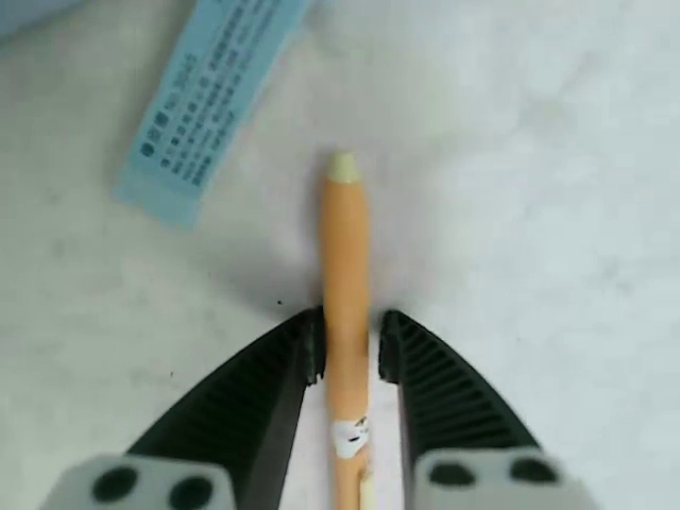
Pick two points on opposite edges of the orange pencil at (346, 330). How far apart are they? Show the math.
True size ~ 1.2 cm
Edge pixels: (325, 331), (368, 330)
Size in the image = sqrt((368 - 325)**2 + (331 - 330)**2) = 43 px
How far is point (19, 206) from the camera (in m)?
0.116
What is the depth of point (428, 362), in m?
0.107
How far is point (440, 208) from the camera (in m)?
0.114
